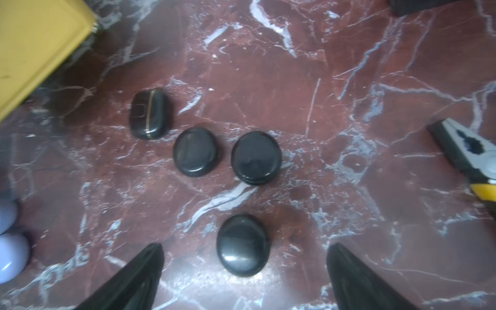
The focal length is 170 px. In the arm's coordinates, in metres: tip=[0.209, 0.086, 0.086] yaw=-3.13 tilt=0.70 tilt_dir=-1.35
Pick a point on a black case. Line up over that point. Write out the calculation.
Black case: pixel (150, 115)
Going straight down, the gripper lands at: (256, 231)
Error right in the image ≈ -0.111 m
Error up in the image ≈ 0.104 m
Image right, in the arm's axes = (cos(yaw), sin(yaw)) = (cos(-3.13), sin(-3.13)) = (-1.000, -0.012)
Image up, in the arm's axes = (-sin(yaw), cos(yaw)) = (0.012, -1.000)
Move = error right × image right + error up × image up = -0.111 × (-1.000, -0.012) + 0.104 × (0.012, -1.000) = (0.112, -0.103) m
Goal = tip + move = (0.209, 0.086) + (0.112, -0.103) = (0.321, -0.017) m
Distance to move = √(0.112² + (-0.103)²) = 0.152 m
Already lined up (within 0.02 m)? 0.152 ≥ 0.02, so no
